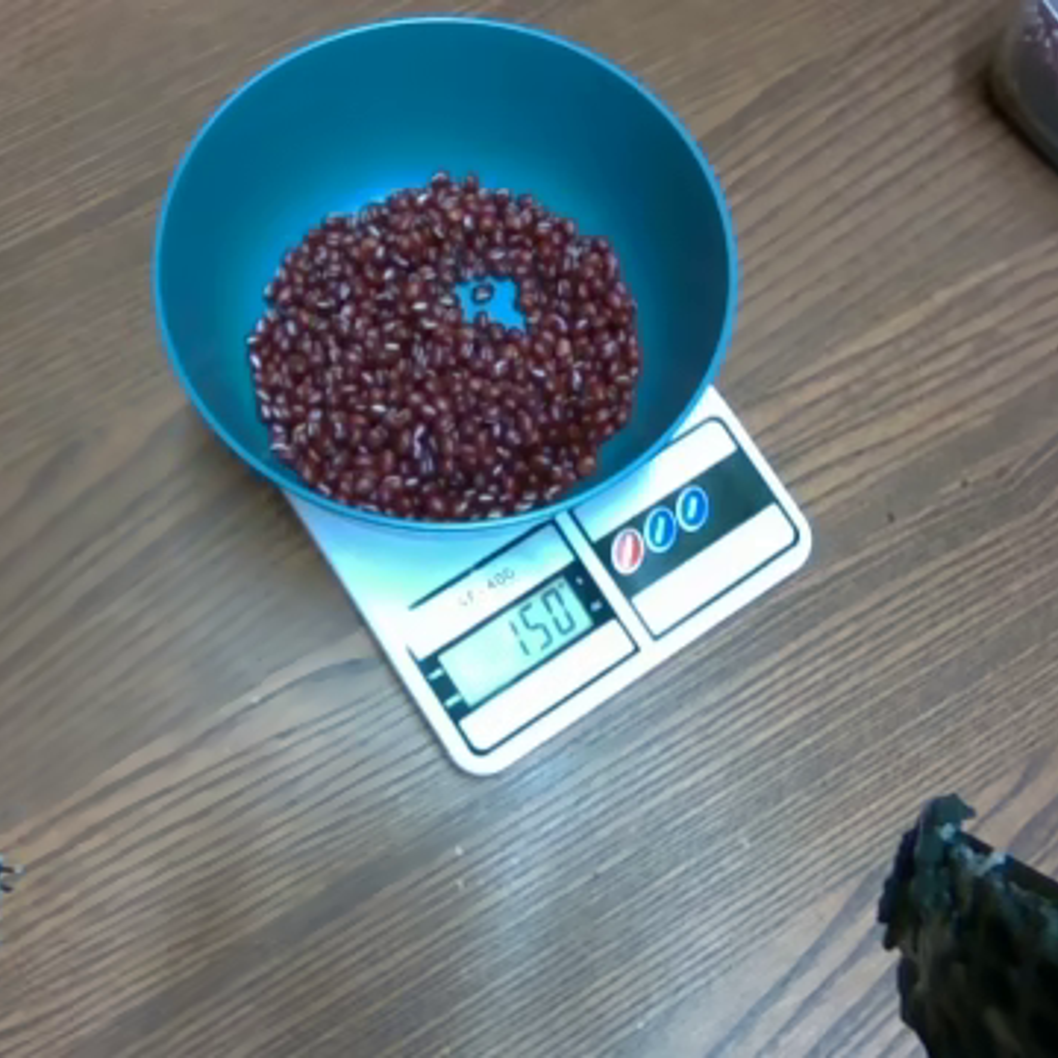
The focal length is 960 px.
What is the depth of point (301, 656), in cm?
34.4
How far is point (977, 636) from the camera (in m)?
0.35
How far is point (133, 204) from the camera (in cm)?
39.7
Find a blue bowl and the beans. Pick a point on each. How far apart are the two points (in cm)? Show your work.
Blue bowl: pixel (665, 180), depth ≈ 30.1 cm
Beans: pixel (448, 348), depth ≈ 32.3 cm
Offset in the image plane ≈ 8.5 cm
Depth offset = 32.3 − 30.1 = 2.2 cm
Distance = √(offset in the image plane² + depth offset²) = √(8.5² + 2.2²) = 8.8 cm
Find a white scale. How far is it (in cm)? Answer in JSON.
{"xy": [712, 530], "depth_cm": 34.1}
